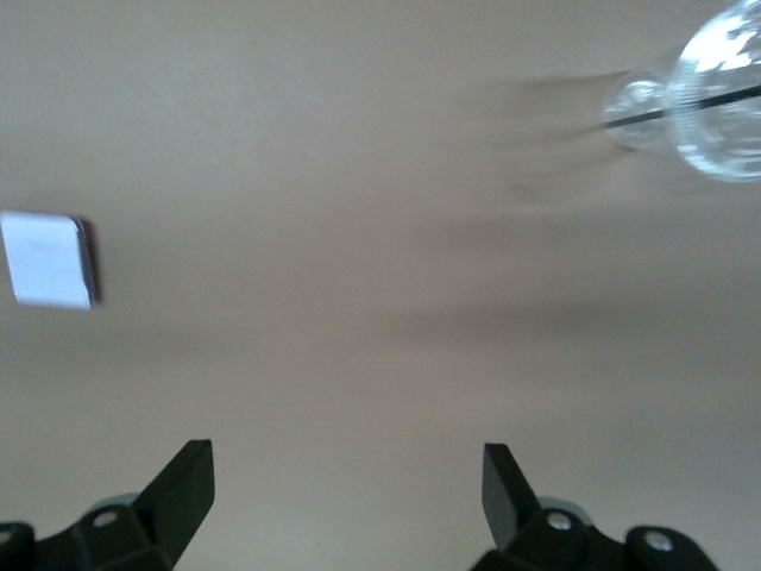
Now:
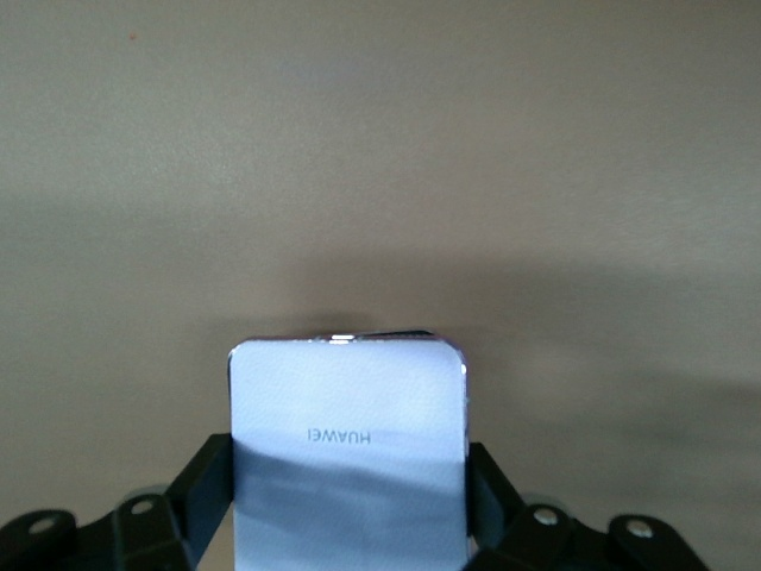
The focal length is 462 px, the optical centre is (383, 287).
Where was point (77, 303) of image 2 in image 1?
[226, 108]
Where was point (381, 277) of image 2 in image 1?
[364, 62]
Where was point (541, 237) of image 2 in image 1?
[433, 26]
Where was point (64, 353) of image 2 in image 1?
[224, 135]
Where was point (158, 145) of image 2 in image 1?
[249, 19]
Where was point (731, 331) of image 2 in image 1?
[530, 54]
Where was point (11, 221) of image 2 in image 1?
[188, 73]
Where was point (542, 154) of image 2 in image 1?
out of view
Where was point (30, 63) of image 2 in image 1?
out of view
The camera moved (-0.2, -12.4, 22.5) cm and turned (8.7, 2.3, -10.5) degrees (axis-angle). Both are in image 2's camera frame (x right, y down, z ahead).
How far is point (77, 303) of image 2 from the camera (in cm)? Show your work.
In image 1: (226, 108)
Lens distortion: small
Without the rotation = (226, 108) rotated by (-8.7, -2.3, 10.5) degrees = (241, 157)
Disparity in x = 241 − 77 = 164 px
Pixels from centre = 241 − 383 = -142 px
Depth = (focal length × move right − pixels from centre × move ahead) ÷ disparity = (462 × (-0.2) − (-142) × 22.5) ÷ 164 = (-92.4 − (-3195)) ÷ 164 = 3102.6 ÷ 164 = 18.9 cm
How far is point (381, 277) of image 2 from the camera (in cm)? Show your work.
In image 1: (364, 62)
Lens distortion: small
Without the rotation = (364, 62) rotated by (-8.7, -2.3, 10.5) degrees = (380, 142)
Disparity in y = 142 − 277 = -135 px
Pixels from centre = 142 − 287 = -145 px
Depth = (focal length × move down − pixels from centre × move ahead) ÷ disparity = (462 × (-12.4) − (-145) × 22.5) ÷ (-135) = (-5728.8 − (-3262.5)) ÷ (-135) = -2466.3 ÷ (-135) = 18.3 cm
